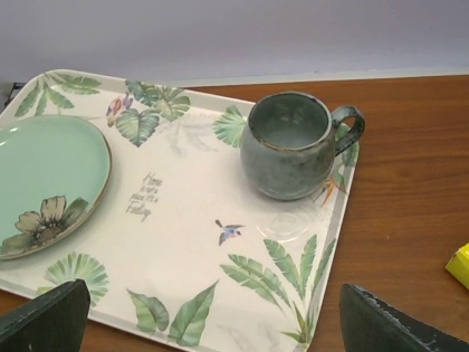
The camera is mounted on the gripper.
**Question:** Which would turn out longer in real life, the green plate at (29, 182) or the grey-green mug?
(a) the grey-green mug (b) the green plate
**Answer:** (b) the green plate

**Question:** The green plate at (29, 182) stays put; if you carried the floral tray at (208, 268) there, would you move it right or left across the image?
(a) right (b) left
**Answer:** (b) left

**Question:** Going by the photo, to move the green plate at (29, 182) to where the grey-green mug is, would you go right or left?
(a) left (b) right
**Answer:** (b) right

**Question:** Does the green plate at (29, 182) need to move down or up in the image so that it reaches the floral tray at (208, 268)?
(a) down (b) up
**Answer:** (a) down

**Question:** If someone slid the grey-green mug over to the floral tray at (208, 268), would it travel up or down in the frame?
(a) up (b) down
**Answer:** (b) down

